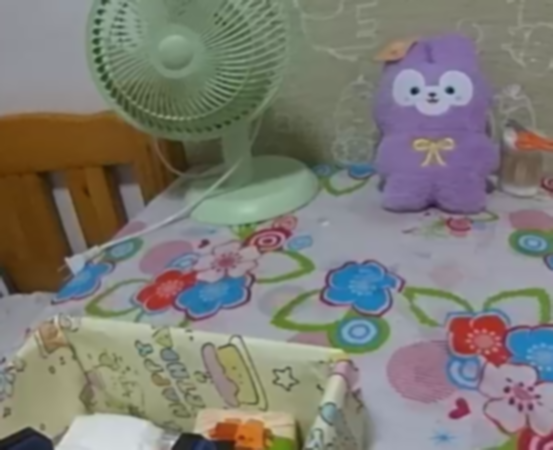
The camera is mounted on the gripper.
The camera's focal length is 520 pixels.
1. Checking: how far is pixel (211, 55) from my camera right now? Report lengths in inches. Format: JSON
{"value_in": 18.9}
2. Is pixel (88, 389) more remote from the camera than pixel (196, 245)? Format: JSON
{"value": false}
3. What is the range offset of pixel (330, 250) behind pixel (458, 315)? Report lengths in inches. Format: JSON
{"value_in": 4.7}
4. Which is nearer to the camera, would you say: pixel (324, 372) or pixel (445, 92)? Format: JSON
{"value": "pixel (324, 372)"}
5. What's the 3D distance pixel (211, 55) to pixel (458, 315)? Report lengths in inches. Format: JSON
{"value_in": 13.1}
